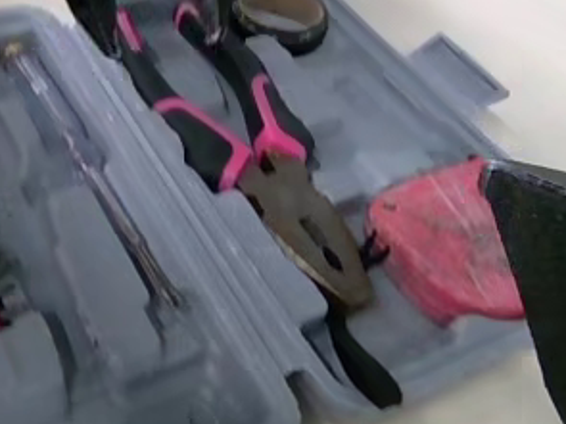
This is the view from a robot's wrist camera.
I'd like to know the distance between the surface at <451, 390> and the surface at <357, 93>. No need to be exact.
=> 130 mm
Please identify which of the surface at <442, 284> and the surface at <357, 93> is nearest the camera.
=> the surface at <442, 284>
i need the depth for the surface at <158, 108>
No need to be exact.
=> 269 mm
